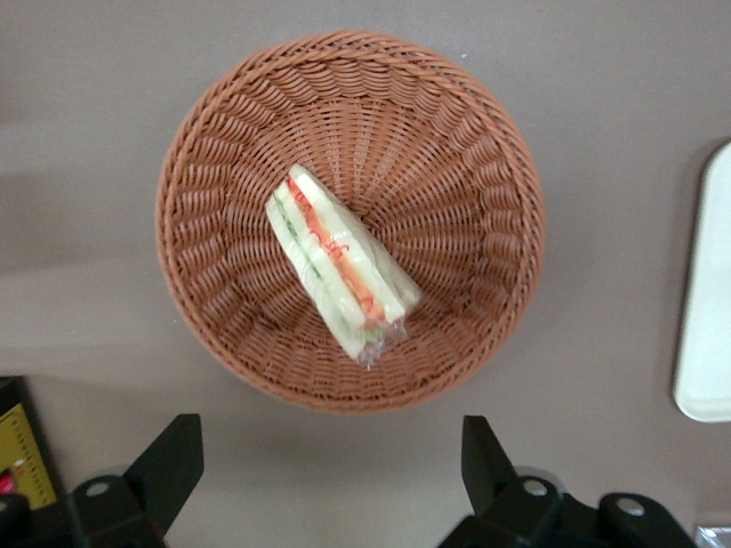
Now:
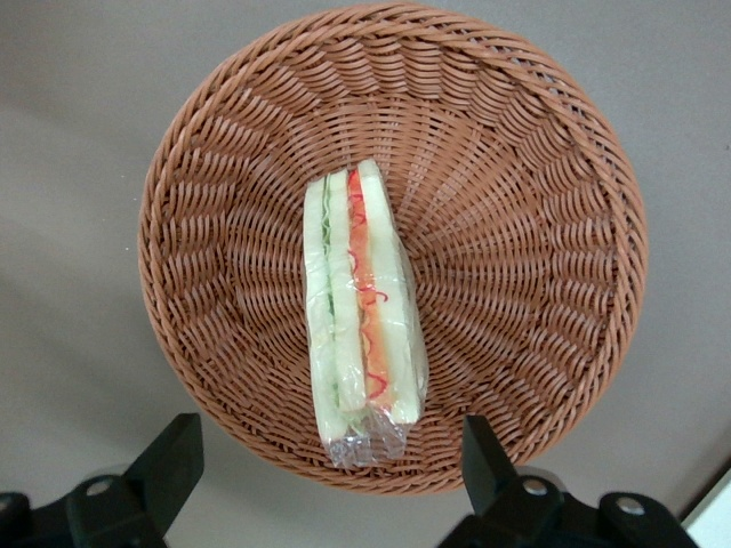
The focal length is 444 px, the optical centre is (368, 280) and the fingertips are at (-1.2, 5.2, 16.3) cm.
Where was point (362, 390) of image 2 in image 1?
[359, 312]
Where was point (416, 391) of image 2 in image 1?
[397, 295]
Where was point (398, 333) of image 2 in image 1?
[364, 264]
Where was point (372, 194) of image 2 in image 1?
[307, 187]
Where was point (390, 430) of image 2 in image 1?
[392, 330]
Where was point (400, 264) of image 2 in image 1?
[348, 221]
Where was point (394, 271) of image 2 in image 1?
[344, 227]
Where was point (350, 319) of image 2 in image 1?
[330, 272]
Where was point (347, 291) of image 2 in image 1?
[322, 257]
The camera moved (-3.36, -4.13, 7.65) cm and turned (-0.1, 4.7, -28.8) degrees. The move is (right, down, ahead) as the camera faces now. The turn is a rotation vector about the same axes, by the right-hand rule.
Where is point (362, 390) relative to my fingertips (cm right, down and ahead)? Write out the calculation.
Match in image 1: (359, 312)
Lens distortion: small
With the camera's turn undone = (359, 312) rotated by (0.1, -4.7, 28.8) degrees = (310, 294)
Shift in y = 294 - 390 = -96 px
Pixels from centre = 294 - 280 = 14 px
Depth = (focal length * move down - pixels from centre * move ahead) / shift = (444 * (-4.13) - 14 * 7.65) / (-96) = (-1833.72 - 107.1) / (-96) = -1940.82 / (-96) = 20.2 cm
Right of the camera = (x - centre x) * depth / focal length = (362 - 368) * 20.2 / 444 = -0.3 cm
Down from the camera = (y - centre y) * depth / focal length = (390 - 280) * 20.2 / 444 = 5.0 cm
From the fingertips = (right, down, depth) - fingertips = (-0.3, 5.0, 20.2) - (-1.2, 5.2, 16.3) = (0.9, -0.2, 3.9) cm
Would the fingertips close on that exact spot? no
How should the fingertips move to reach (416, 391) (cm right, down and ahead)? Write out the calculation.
Match in image 1: (397, 295)
Lens distortion: small
With the camera's turn undone = (397, 295) rotated by (0.1, -4.7, 28.8) degrees = (351, 297)
Shift in y = 297 - 391 = -94 px
Pixels from centre = 297 - 280 = 17 px
Depth = (focal length * move down - pixels from centre * move ahead) / shift = (444 * (-4.13) - 17 * 7.65) / (-94) = (-1833.72 - 130.05) / (-94) = -1963.77 / (-94) = 20.9 cm
Right of the camera = (x - centre x) * depth / focal length = (416 - 368) * 20.9 / 444 = 2.3 cm
Down from the camera = (y - centre y) * depth / focal length = (391 - 280) * 20.9 / 444 = 5.2 cm
From the fingertips = (right, down, depth) - fingertips = (2.3, 5.2, 20.9) - (-1.2, 5.2, 16.3) = (3.5, 0.0, 4.6) cm
Would the fingertips close on that exact spot? no
